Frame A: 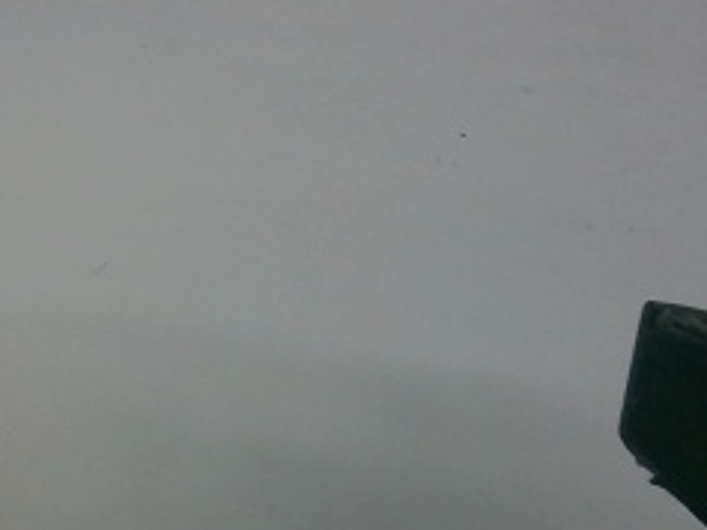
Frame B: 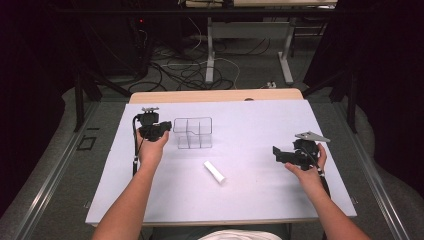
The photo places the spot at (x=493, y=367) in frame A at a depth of 181 mm.
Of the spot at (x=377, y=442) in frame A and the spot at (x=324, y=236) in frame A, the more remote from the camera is the spot at (x=324, y=236) in frame A.
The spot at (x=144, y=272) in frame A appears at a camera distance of 196 mm.
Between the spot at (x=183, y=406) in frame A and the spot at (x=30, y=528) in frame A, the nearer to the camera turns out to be the spot at (x=30, y=528) in frame A.
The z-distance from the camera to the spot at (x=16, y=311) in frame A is 185 mm.
